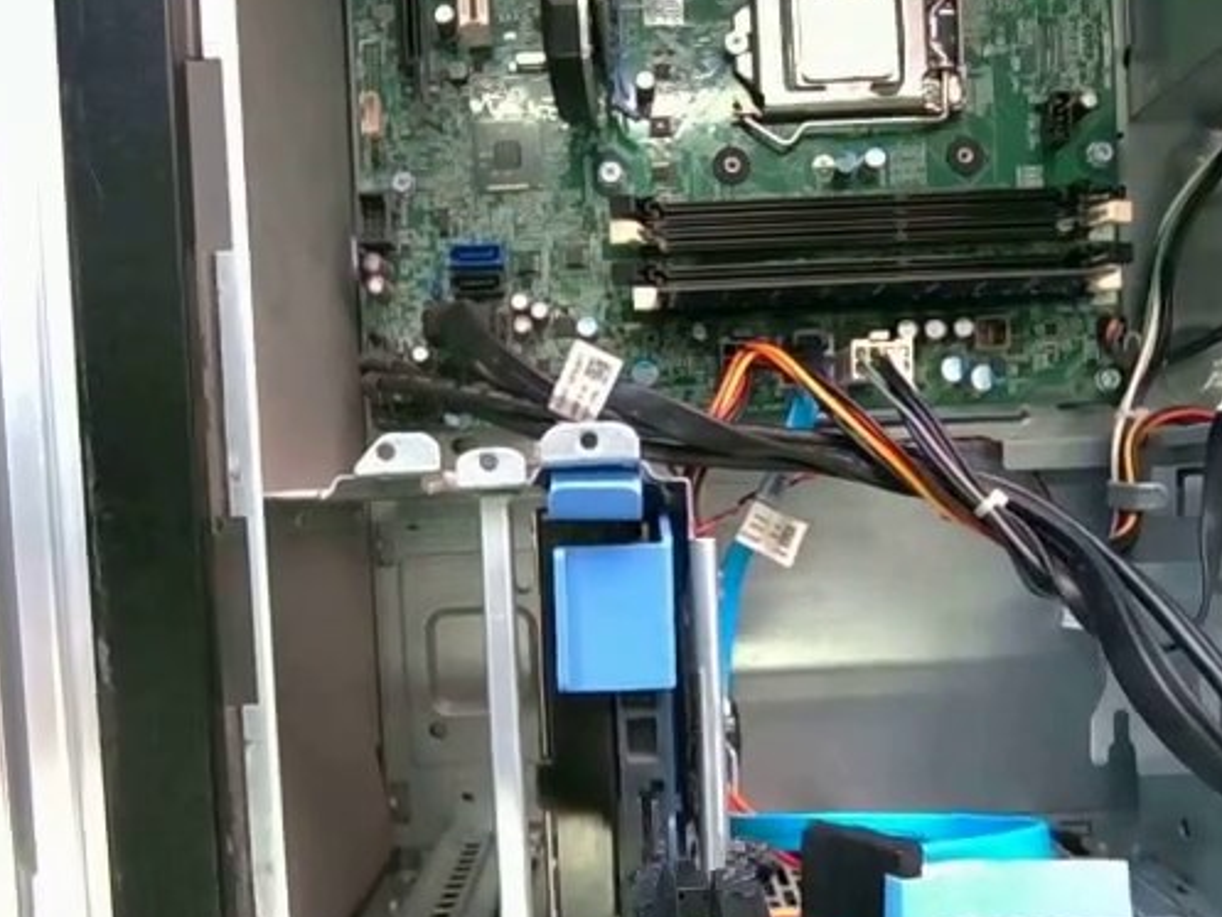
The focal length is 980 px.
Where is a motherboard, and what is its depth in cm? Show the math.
Location: (672, 146)
Opposite edges: (357, 167), (1117, 167)
Span in the image = 1117 - 357 = 760 px
Physical span ≈ 24.3 cm
Distance from the camera = focal length · physical span / span in the image = 980 · 24.3 / 760 = 31.3 cm
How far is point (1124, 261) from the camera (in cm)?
29.3
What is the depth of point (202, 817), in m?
0.16
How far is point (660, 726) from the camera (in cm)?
18.0
